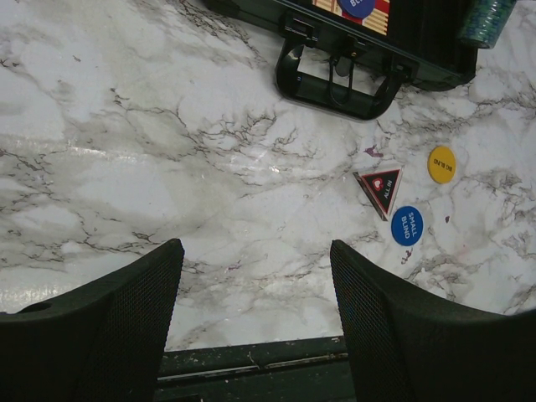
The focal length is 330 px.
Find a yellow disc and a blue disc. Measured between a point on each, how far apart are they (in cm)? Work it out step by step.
Yellow disc: pixel (441, 161), depth ≈ 42.0 cm
Blue disc: pixel (406, 224), depth ≈ 39.8 cm
Offset across the image ≈ 9.7 cm
Depth offset = 42.0 − 39.8 = 2.2 cm
Total distance = √(offset across the image² + depth offset²) = √(9.7² + 2.2²) = 9.9 cm
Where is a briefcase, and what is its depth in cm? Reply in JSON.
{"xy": [383, 43], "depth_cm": 31.7}
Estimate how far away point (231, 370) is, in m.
0.32
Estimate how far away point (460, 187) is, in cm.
43.8
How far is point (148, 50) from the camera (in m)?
0.28
